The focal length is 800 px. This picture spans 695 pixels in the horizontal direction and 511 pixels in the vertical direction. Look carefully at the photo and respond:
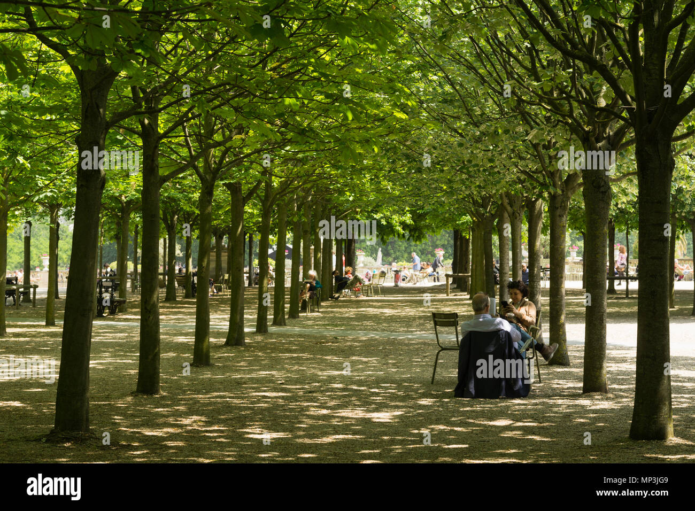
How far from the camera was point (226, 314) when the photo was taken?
2669 centimetres

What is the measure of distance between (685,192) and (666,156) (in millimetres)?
12712

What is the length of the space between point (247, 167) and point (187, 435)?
8343 mm

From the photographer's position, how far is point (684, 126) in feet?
36.1

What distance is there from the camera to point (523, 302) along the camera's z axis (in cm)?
1236

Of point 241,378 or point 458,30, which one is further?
point 241,378

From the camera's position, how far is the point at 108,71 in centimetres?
759

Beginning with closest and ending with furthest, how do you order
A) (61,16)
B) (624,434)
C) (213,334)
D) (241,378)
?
(61,16) → (624,434) → (241,378) → (213,334)

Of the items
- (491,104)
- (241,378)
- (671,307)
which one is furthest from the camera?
(671,307)

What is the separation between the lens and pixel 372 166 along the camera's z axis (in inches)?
755

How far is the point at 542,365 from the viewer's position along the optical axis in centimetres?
1355

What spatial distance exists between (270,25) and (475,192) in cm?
1177

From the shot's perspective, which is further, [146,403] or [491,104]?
[491,104]

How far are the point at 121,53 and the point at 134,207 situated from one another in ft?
75.8

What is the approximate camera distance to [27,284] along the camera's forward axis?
30812mm

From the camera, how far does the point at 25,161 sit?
15047mm

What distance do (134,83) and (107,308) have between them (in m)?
19.1

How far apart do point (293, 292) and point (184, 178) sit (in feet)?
15.7

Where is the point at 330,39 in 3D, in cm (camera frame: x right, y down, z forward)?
(-20, -243, 899)

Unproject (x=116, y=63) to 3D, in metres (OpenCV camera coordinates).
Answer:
(-1.96, -1.63, 6.79)

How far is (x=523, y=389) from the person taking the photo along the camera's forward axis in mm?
10367

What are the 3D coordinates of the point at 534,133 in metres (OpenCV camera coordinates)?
(2.25, -1.47, 9.63)

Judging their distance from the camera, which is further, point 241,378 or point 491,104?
point 491,104
